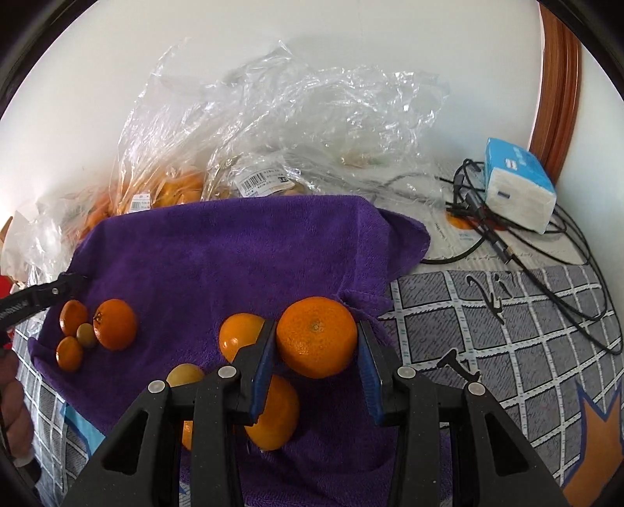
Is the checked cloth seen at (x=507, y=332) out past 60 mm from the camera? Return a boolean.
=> True
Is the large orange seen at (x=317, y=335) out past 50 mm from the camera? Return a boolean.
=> True
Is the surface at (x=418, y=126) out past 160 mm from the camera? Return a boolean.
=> True
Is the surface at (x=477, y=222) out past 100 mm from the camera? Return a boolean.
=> True
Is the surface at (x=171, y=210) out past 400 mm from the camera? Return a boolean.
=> False
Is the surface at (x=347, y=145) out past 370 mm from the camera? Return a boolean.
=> False
